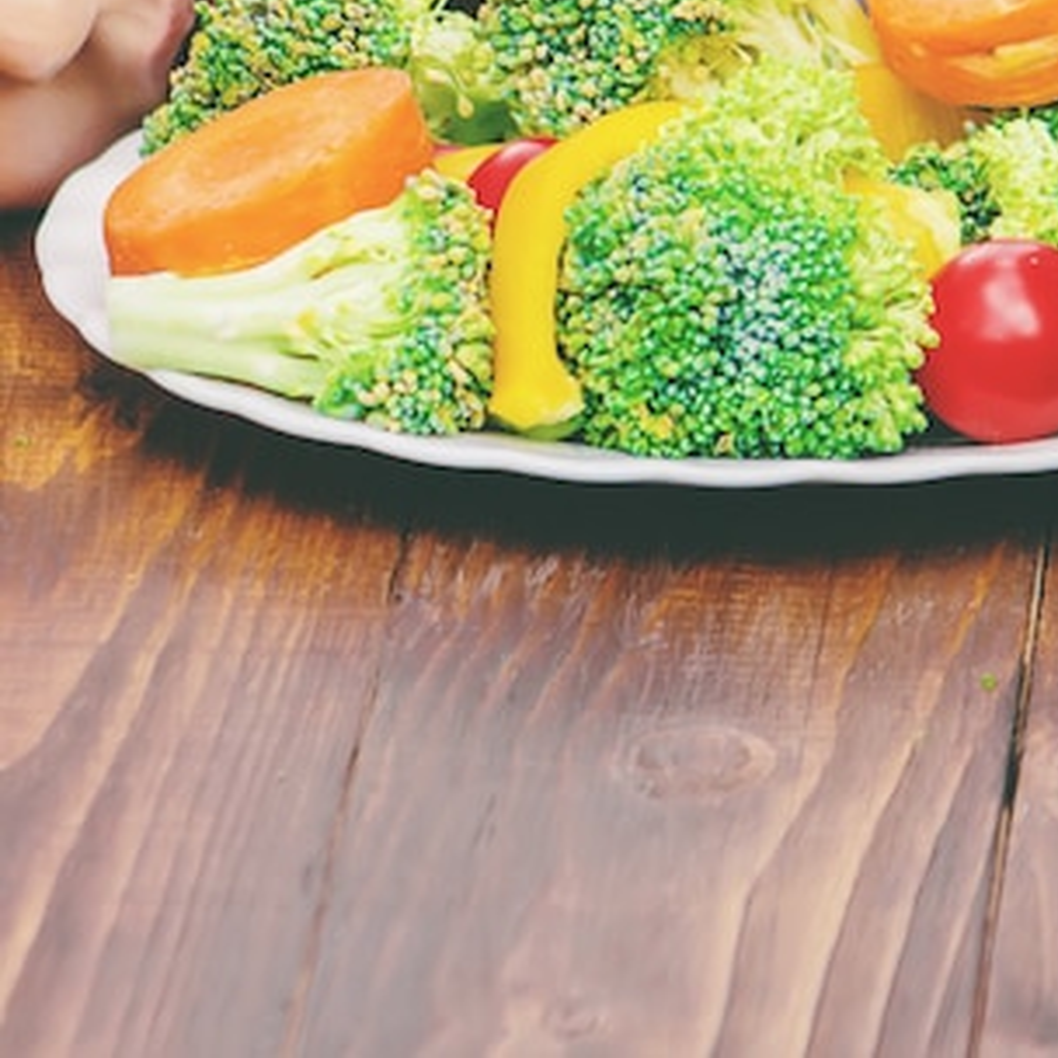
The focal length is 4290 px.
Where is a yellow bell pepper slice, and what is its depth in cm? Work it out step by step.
Location: (537, 269)
Edges: (506, 426), (589, 123)
Size in pixels = sqrt((589 - 506)^2 + (426 - 123)^2) = 314 px
Real size: about 4.3 cm
Distance = focal length * real size / size in pixels = 4290 * 4.3 / 314 = 58.7 cm
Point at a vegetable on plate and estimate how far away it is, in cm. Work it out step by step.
Location: (339, 314)
Edges: (113, 332), (482, 304)
Size in pixels = sqrt((482 - 113)^2 + (332 - 304)^2) = 370 px
Real size: about 5.1 cm
Distance = focal length * real size / size in pixels = 4290 * 5.1 / 370 = 59.1 cm
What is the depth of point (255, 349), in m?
0.591
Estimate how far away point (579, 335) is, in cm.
58.8
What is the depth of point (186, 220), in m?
0.598
